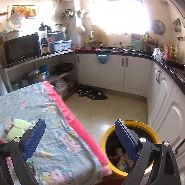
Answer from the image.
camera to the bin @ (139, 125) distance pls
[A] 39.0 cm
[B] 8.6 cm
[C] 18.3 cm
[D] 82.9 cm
A
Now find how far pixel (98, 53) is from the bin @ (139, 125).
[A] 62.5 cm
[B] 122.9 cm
B
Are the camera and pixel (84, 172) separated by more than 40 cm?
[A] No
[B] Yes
A
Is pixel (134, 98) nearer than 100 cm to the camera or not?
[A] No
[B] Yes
A
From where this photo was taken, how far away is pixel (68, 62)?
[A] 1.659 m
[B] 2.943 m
A
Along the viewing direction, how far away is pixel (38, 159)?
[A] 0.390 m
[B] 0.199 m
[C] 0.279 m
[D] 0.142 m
B
